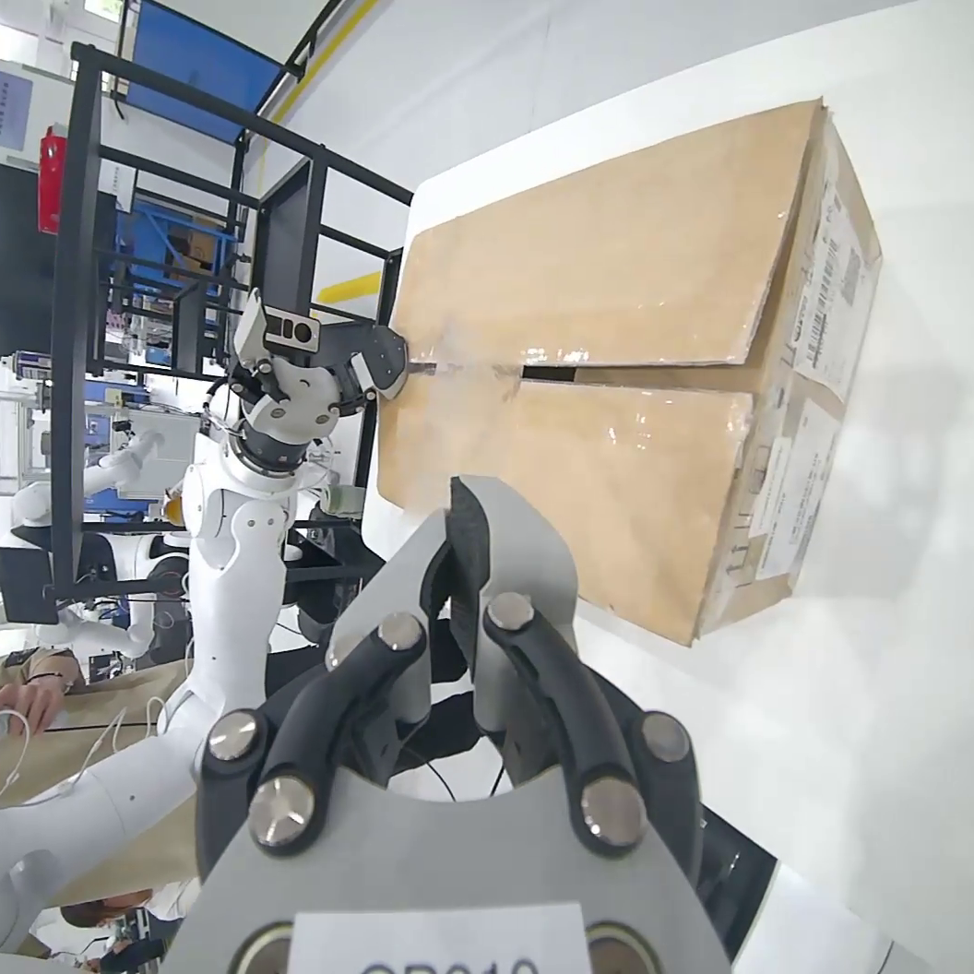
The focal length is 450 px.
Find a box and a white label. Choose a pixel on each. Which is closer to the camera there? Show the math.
Box: pixel (635, 339), depth ≈ 22.7 cm
White label: pixel (513, 938), depth ≈ 4.7 cm
Comparison: 4.7 < 22.7
Closer to the camera: white label
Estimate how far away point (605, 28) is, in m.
1.114
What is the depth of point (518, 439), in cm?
28.3
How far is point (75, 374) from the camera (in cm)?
60.6
